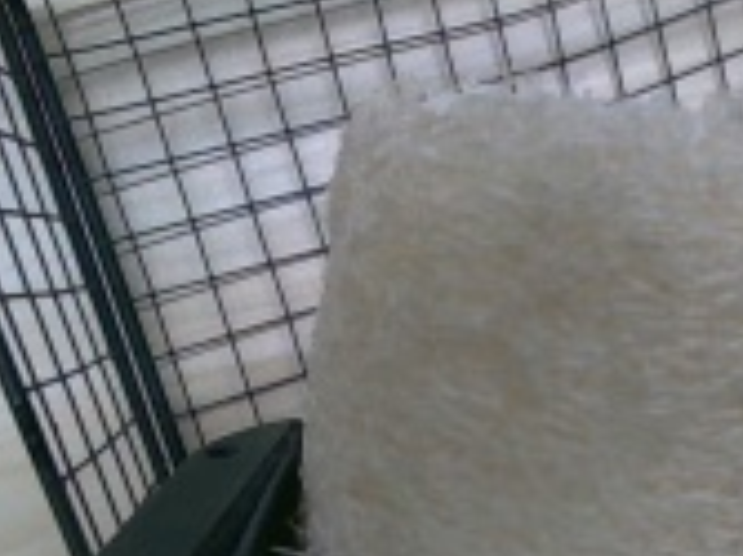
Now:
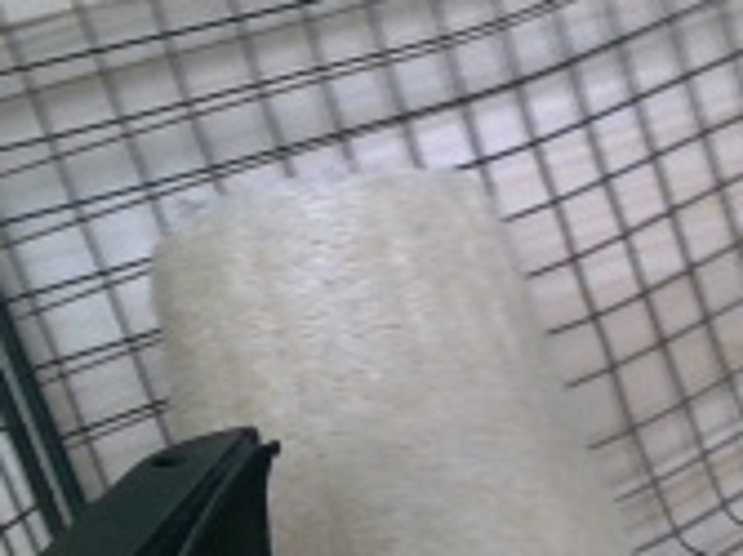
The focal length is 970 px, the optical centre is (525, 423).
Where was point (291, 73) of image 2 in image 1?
[362, 47]
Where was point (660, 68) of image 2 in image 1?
[693, 52]
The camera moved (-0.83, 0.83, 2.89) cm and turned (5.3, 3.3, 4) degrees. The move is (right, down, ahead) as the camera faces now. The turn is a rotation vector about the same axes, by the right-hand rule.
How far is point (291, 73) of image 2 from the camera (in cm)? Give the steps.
Match in image 1: (362, 47)
Lens distortion: small
Without the rotation = (362, 47) rotated by (-5.3, -3.3, -4) degrees = (287, 157)
Shift in y = 157 - 73 = 84 px
Pixels from centre = 157 - 423 = -266 px
Depth = (focal length · move down - pixels from centre · move ahead) / shift = (970 · 0.83 - (-266) · 2.89) / 84 = (805.1 - (-768.74)) / 84 = 1573.84 / 84 = 18.7 cm
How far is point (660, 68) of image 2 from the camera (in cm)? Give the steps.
Match in image 1: (693, 52)
Lens distortion: small
Without the rotation = (693, 52) rotated by (-5.3, -3.3, -4) degrees = (610, 146)
Shift in y = 146 - 68 = 78 px
Pixels from centre = 146 - 423 = -277 px
Depth = (focal length · move down - pixels from centre · move ahead) / shift = (970 · 0.83 - (-277) · 2.89) / 78 = (805.1 - (-800.53)) / 78 = 1605.63 / 78 = 20.6 cm
